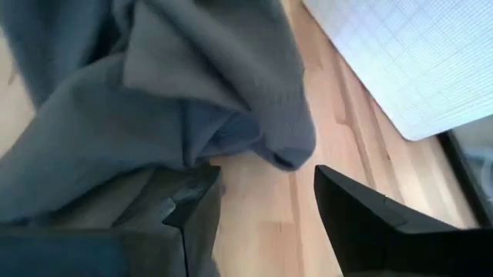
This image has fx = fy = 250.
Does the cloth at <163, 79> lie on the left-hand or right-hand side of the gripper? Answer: left
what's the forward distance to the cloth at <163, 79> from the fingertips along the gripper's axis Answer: 36 millimeters
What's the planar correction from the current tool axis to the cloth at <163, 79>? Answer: 53 millimeters to the left, 39 millimeters up
